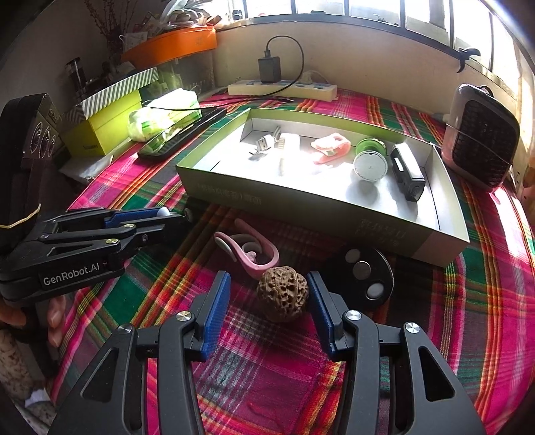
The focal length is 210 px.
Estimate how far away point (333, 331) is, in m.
0.070
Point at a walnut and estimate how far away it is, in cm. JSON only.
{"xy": [281, 290], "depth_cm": 10.1}
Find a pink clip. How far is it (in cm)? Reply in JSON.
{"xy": [253, 239], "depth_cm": 13.6}
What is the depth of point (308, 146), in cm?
22.8
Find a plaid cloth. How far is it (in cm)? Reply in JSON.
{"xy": [268, 378], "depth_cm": 9.1}
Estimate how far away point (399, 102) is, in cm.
37.5
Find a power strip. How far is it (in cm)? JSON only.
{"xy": [316, 91], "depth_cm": 34.5}
